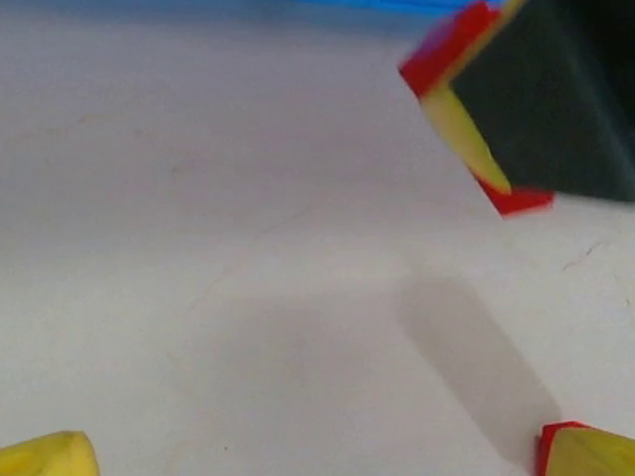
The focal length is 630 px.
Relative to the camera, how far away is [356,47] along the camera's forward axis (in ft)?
1.085

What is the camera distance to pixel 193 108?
0.279m

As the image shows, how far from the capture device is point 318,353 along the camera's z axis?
0.261 metres

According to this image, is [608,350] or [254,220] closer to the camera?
[254,220]

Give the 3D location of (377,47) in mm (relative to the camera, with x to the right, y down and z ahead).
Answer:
(32, -102, 336)

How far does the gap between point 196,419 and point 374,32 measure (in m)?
0.220

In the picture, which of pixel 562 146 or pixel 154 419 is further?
pixel 154 419

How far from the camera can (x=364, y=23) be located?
339 mm

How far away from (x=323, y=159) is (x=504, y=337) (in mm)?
121

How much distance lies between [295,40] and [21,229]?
0.162m

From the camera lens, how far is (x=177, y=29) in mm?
291

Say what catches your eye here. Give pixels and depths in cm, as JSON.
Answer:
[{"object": "worktop", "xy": [119, 246], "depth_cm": 24.5}]

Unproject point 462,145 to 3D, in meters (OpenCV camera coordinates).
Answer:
(0.039, -0.025, 0.171)

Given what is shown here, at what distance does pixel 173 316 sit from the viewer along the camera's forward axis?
0.798ft

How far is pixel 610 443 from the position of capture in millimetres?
85

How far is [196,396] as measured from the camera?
23.6cm

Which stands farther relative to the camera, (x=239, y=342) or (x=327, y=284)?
(x=327, y=284)
